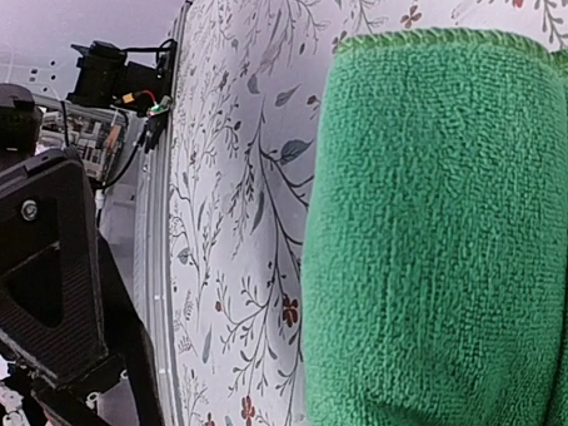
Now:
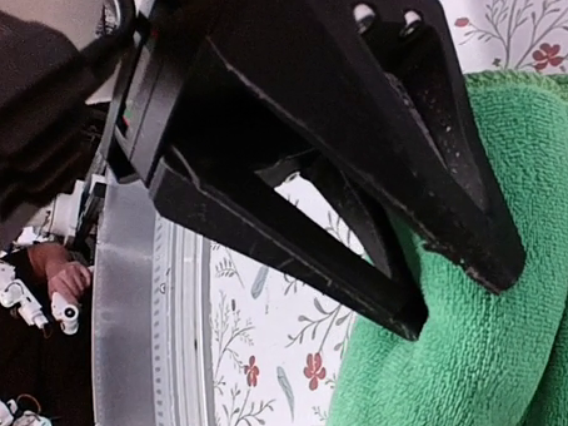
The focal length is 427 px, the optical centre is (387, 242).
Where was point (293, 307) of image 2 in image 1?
[228, 362]
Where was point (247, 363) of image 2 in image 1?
[206, 421]
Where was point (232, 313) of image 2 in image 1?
[192, 381]
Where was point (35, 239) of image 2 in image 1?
hidden
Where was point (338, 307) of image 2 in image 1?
[255, 353]
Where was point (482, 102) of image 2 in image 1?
moved
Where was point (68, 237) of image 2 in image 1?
hidden
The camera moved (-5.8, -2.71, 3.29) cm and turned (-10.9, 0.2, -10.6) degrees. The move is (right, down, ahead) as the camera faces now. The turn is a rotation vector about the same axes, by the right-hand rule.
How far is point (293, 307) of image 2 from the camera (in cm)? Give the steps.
Same point in image 1: (228, 362)
Lens distortion: too large to triangulate
Depth ≈ 22.4 cm
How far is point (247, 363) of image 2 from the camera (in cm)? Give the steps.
Same point in image 1: (206, 421)
Lens distortion: too large to triangulate
Depth ≈ 25.0 cm
